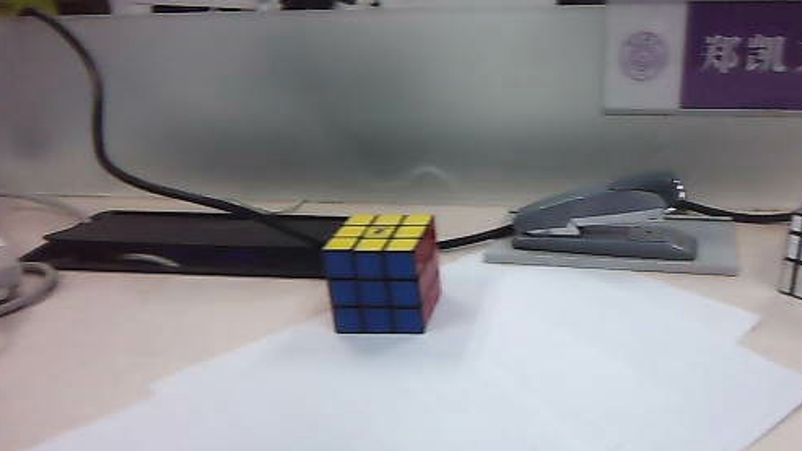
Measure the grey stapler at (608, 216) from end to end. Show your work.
Actual size ~ 10.9 cm
Endpoints: (514, 216), (666, 216)
Apparent size = 666 - 514 = 152 px
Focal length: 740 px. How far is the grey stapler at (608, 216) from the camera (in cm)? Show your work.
Distance from the camera = focal length * actual size / apparent size = 740 * 10.9 / 152 = 53.1 cm
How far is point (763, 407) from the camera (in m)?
0.380
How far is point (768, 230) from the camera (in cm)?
57.4
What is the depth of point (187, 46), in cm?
63.1
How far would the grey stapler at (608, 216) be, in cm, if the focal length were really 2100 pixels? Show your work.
Distance from the camera = focal length * actual size / apparent size = 2100 * 10.9 / 152 = 150.6 cm
